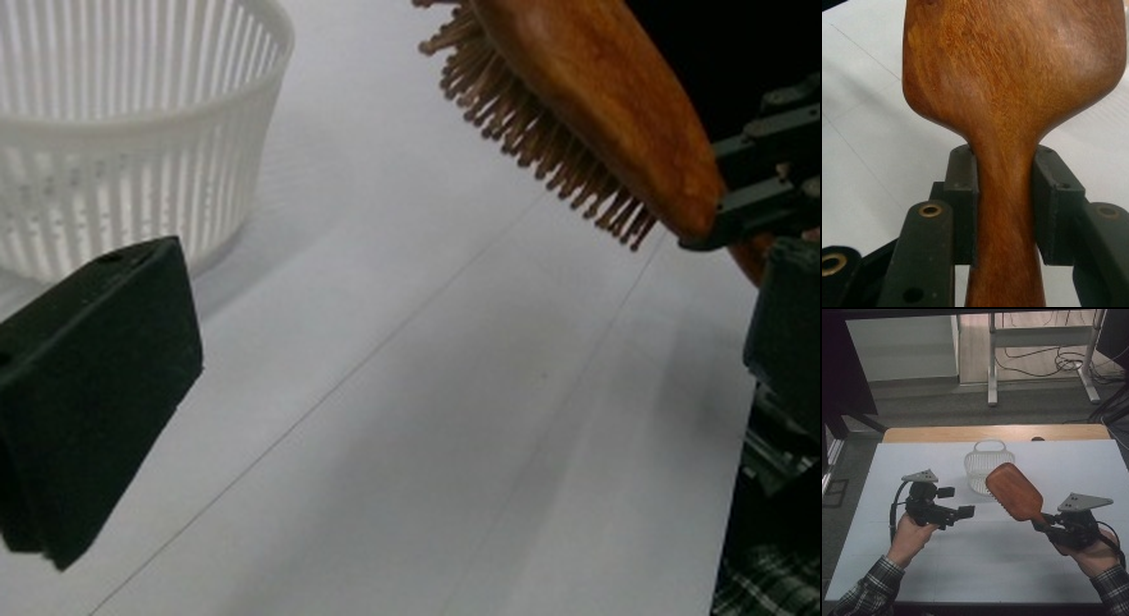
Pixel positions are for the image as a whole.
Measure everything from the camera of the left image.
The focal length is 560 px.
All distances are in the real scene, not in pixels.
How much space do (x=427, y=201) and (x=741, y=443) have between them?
0.25 meters

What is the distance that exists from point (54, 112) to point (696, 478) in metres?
0.38

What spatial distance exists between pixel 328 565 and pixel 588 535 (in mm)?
124

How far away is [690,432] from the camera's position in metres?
0.32

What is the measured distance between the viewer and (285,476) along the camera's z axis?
0.728 feet

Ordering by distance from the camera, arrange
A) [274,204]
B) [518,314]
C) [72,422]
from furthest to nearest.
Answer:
1. [518,314]
2. [274,204]
3. [72,422]

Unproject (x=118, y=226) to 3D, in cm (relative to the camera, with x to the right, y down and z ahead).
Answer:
(-10.6, -3.0, 20.8)

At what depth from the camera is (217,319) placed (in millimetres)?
250

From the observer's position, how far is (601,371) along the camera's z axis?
0.33m

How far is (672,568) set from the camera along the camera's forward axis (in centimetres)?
26.2

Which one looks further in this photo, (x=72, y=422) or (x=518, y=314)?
(x=518, y=314)

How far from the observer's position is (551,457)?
0.27 meters

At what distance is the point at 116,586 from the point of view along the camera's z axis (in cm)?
18.2

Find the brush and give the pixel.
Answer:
(593, 109)

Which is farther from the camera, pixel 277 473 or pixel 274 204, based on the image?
pixel 274 204

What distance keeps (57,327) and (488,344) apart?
9.98 inches

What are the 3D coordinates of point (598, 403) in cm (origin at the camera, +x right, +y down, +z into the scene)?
(10.6, 5.4, 30.7)

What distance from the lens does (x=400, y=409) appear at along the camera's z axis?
10.17 inches
